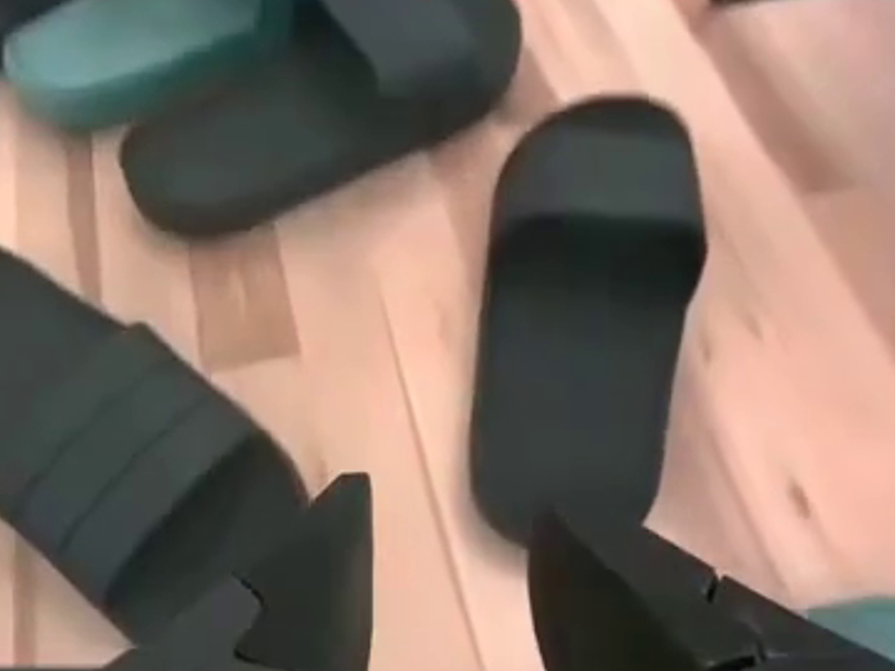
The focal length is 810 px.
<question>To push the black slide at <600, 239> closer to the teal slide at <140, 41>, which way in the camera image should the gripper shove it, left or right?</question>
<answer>left</answer>
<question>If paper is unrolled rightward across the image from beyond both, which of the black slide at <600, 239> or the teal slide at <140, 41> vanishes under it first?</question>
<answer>the teal slide</answer>
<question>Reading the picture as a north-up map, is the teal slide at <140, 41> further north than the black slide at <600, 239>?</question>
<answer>yes</answer>
